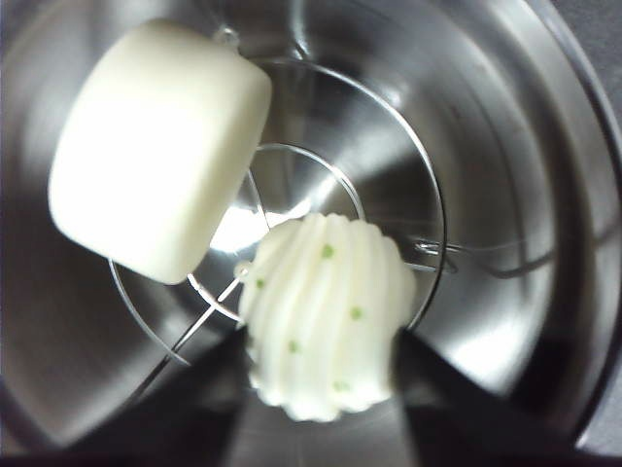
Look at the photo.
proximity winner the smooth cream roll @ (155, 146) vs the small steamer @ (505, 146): the smooth cream roll
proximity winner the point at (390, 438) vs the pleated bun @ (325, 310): the pleated bun @ (325, 310)
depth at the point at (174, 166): 9.3 centimetres
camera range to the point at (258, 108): 10.7 centimetres
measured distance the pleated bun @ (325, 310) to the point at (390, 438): 8.2 centimetres
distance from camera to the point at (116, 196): 9.4 centimetres
